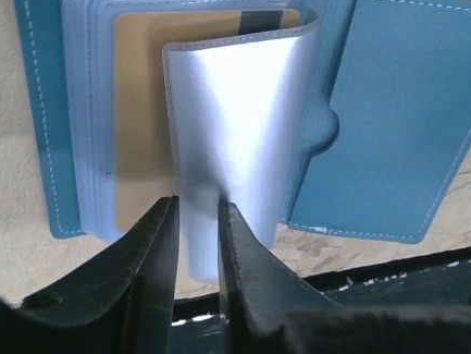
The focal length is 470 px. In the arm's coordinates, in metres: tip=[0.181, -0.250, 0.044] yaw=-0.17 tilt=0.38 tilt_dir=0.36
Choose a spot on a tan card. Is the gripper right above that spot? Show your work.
Tan card: pixel (137, 117)
Where the gripper would land: (193, 198)
Error right in the image: about -0.013 m
Error up in the image: about 0.024 m
Image right, in the arm's axes = (cos(yaw), sin(yaw)) = (cos(-0.17), sin(-0.17)) = (0.986, -0.169)
Image up, in the arm's axes = (-sin(yaw), cos(yaw)) = (0.169, 0.986)
Move = error right * image right + error up * image up = -0.013 * (0.986, -0.169) + 0.024 * (0.169, 0.986) = (-0.009, 0.026) m
New position = tip + move = (0.181, -0.250) + (-0.009, 0.026) = (0.172, -0.224) m
Length of the move = sqrt((-0.009)^2 + 0.026^2) = 0.028 m
Lined up (within 0.02 m)? 0.028 >= 0.02, so no
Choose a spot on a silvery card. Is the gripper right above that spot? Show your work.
Silvery card: pixel (238, 138)
Where the gripper would land: (193, 198)
Error right in the image: about 0.013 m
Error up in the image: about 0.024 m
Image right, in the arm's axes = (cos(yaw), sin(yaw)) = (cos(-0.17), sin(-0.17)) = (0.986, -0.169)
Image up, in the arm's axes = (-sin(yaw), cos(yaw)) = (0.169, 0.986)
Move = error right * image right + error up * image up = 0.013 * (0.986, -0.169) + 0.024 * (0.169, 0.986) = (0.017, 0.021) m
New position = tip + move = (0.181, -0.250) + (0.017, 0.021) = (0.198, -0.229) m
Length of the move = sqrt(0.017^2 + 0.021^2) = 0.027 m
Lined up (within 0.02 m)? 0.027 >= 0.02, so no
